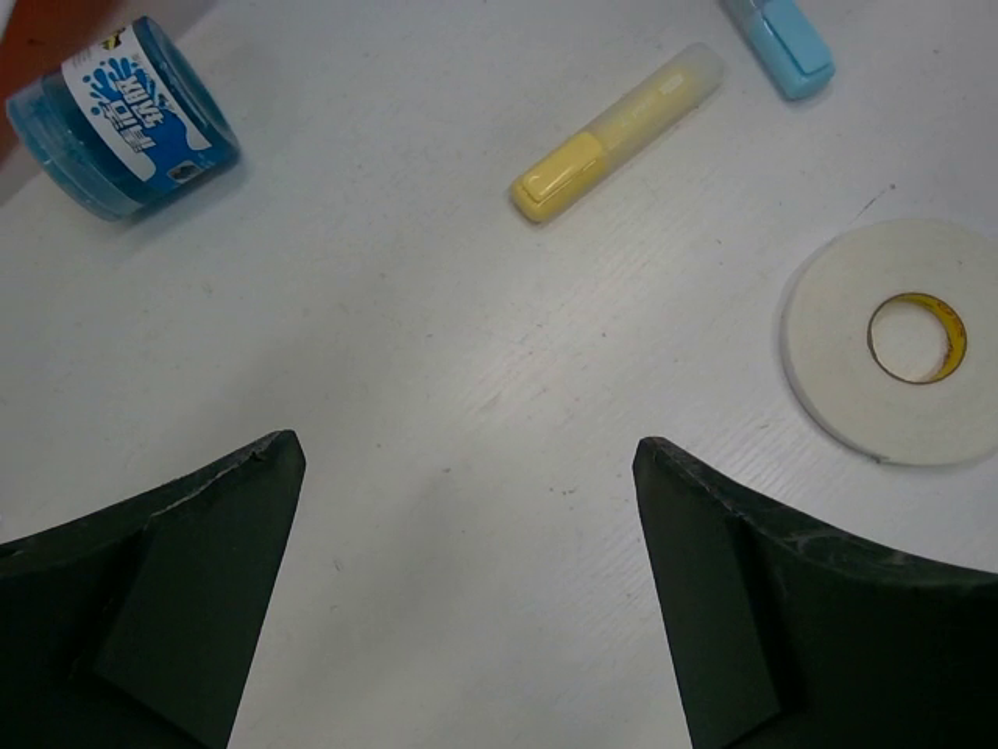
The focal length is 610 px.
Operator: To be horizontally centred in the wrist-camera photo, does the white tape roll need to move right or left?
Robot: left
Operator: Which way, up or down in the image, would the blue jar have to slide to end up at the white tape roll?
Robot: down
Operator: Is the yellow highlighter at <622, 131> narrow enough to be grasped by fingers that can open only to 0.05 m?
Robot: Yes
